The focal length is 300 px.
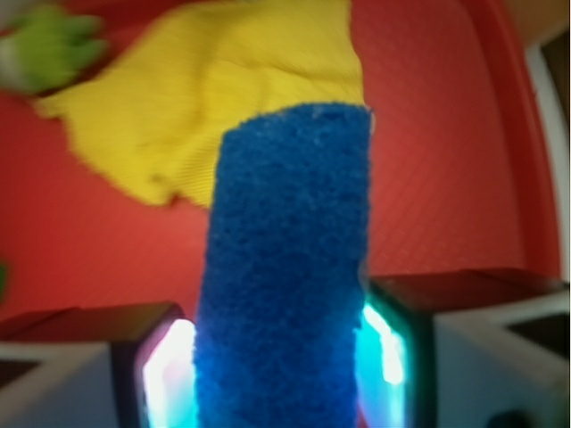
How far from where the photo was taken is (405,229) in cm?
19.1

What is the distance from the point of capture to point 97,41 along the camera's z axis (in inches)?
6.61

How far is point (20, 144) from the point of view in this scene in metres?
0.182

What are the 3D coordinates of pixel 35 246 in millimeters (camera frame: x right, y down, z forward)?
(-155, 19, 182)

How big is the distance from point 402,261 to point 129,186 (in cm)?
18.1

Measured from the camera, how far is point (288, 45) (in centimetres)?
18.0

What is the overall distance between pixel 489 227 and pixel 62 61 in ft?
0.948

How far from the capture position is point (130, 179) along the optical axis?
0.591 feet

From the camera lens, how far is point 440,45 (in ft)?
0.628

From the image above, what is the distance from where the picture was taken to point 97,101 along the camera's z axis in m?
0.176

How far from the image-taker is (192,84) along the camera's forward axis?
0.177 meters

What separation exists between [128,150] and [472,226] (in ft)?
0.749

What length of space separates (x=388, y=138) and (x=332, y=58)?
6.3 centimetres

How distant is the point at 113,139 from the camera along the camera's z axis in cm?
17.8

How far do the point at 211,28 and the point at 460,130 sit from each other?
17.7 centimetres

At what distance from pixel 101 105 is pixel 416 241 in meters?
0.219

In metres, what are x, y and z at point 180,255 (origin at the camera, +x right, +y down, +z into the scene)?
(-0.057, 0.023, 0.183)

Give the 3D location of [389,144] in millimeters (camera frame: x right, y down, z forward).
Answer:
(77, -49, 190)
